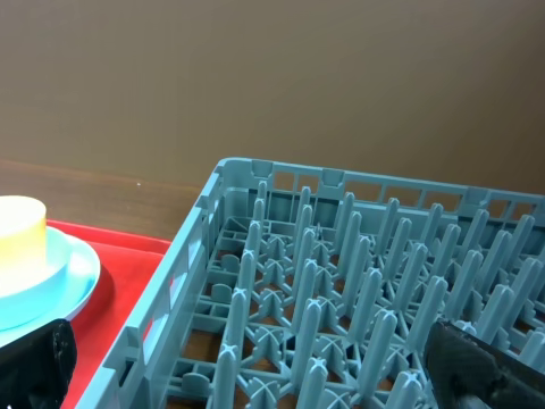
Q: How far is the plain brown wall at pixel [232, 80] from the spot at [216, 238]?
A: 25.4 cm
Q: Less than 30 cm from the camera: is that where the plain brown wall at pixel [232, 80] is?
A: No
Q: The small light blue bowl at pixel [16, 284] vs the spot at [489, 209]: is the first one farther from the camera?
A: No
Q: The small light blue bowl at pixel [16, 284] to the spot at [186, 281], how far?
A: 15.0 cm
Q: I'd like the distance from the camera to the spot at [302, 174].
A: 49.0 cm
